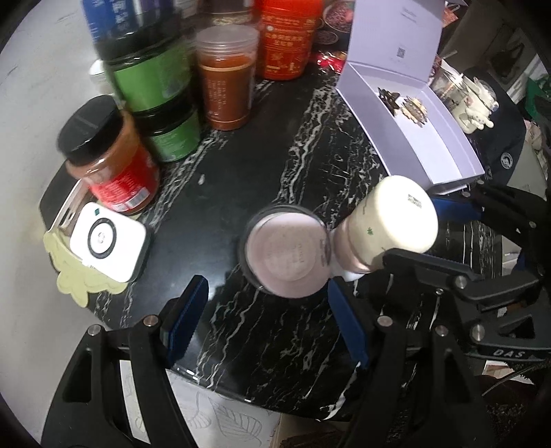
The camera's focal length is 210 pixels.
1. Is the pink-topped jar at [286, 249] farther from the camera than point [419, 272], or is it the other way around? If something is missing from the image, reply "None".
the pink-topped jar at [286, 249]
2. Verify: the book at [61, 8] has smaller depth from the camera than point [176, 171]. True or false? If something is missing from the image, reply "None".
None
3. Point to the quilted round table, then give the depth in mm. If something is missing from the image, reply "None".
None
4. how far is point [316, 158] from point [330, 174] in real life
26mm
5. Point to any green black-lidded jars, then give the depth in mm. If something is missing from the image, reply "None".
[151, 79], 111mm
